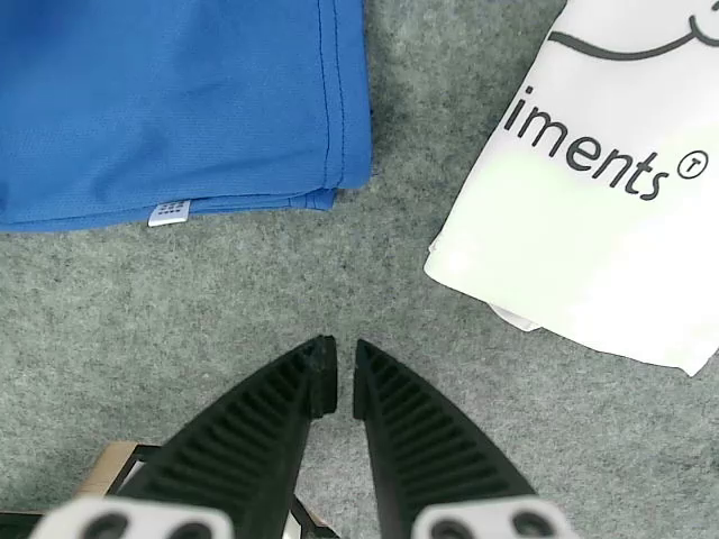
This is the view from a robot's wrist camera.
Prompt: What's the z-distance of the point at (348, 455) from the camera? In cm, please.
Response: 27.1 centimetres

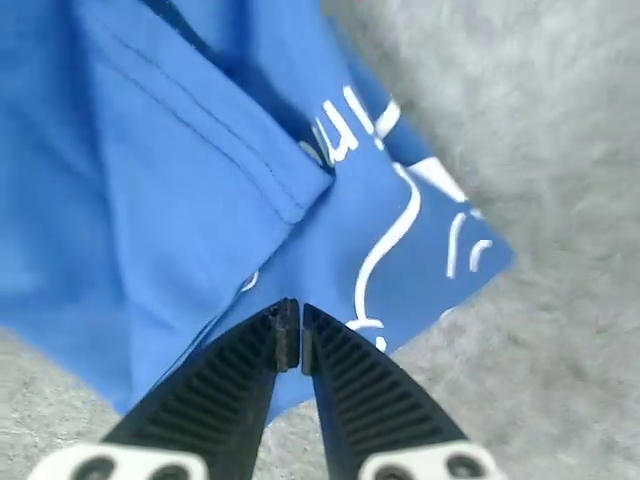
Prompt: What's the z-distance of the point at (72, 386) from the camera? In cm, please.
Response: 20.3 centimetres

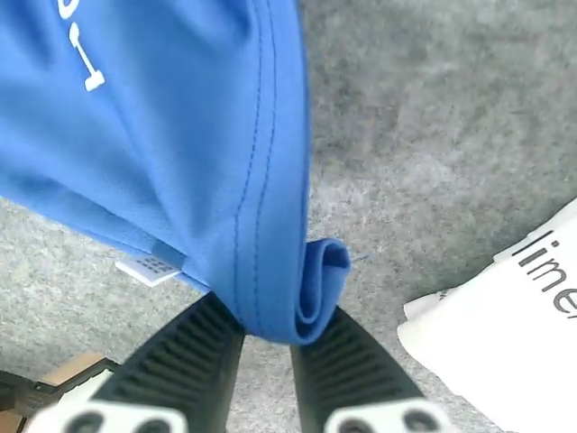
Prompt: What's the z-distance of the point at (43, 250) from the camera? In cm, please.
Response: 21.7 centimetres

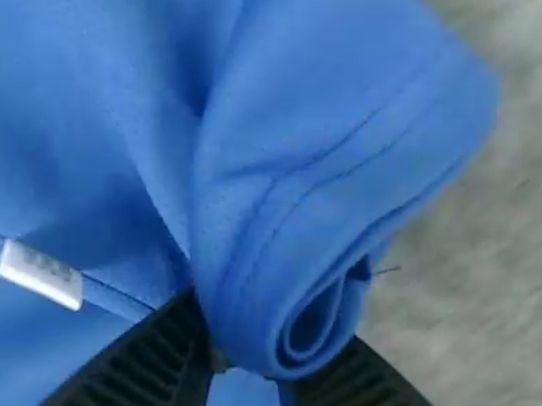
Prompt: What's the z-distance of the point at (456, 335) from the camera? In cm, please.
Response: 17.7 centimetres

